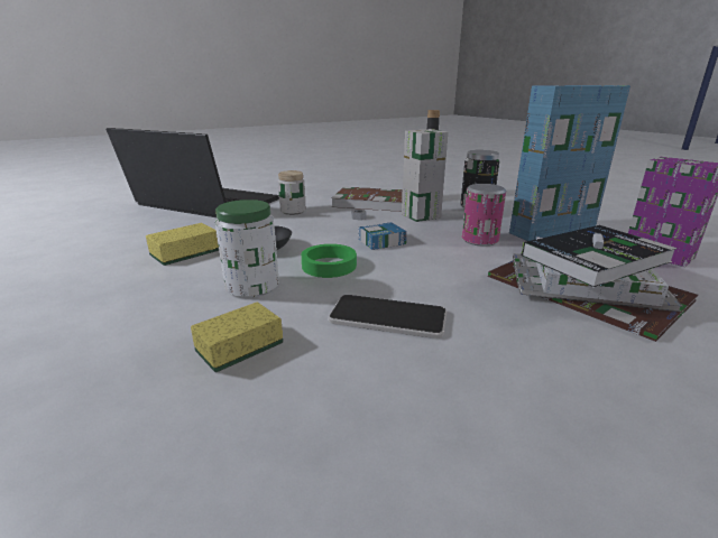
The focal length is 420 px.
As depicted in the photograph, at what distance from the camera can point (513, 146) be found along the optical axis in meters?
2.077

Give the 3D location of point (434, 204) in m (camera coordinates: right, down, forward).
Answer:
(0.177, -0.150, 0.973)

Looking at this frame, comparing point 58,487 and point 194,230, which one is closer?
point 58,487

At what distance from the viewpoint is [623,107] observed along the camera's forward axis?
0.821 meters

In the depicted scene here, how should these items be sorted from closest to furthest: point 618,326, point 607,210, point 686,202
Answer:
1. point 618,326
2. point 686,202
3. point 607,210

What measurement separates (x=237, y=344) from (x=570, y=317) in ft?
1.460

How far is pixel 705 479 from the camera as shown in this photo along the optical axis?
0.345 metres

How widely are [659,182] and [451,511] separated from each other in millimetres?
699

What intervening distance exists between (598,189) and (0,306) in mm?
1088

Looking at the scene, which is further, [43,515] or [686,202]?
[686,202]

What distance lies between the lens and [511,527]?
0.308 m

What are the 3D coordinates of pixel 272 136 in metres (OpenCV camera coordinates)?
(-0.511, -0.781, 2.454)

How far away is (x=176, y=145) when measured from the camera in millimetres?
923

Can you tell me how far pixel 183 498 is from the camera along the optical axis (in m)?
0.330

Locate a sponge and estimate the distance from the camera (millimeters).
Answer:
(182, 243), 752 millimeters

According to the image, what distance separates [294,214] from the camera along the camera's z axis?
1.021m

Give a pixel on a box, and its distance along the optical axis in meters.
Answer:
[383, 235], 0.808 meters

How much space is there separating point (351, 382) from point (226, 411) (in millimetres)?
132

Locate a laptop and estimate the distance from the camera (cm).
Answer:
(174, 172), 97.3 cm

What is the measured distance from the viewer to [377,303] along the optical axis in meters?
0.601
